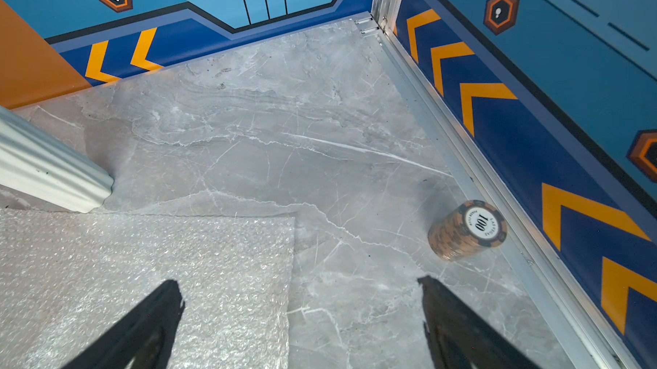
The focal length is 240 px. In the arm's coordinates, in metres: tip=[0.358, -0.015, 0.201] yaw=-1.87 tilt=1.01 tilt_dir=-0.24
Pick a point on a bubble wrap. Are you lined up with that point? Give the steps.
Bubble wrap: pixel (128, 272)
Spot straight below the gripper: (317, 305)
Gap right in the image ≈ -0.221 m
Gap up in the image ≈ 0.030 m
Image right, in the arm's axes = (cos(yaw), sin(yaw)) = (cos(-1.87), sin(-1.87)) = (-0.295, -0.956)
Image up, in the arm's axes = (-sin(yaw), cos(yaw)) = (0.956, -0.295)
Move = gap right · image right + gap up · image up = -0.221 · (-0.295, -0.956) + 0.030 · (0.956, -0.295) = (0.094, 0.202) m
Target = tip + move = (0.358, -0.015) + (0.094, 0.202) = (0.452, 0.187) m
Distance to move = √(0.094² + 0.202²) = 0.223 m
Lined up (within 0.02 m)? 0.223 ≥ 0.02, so no
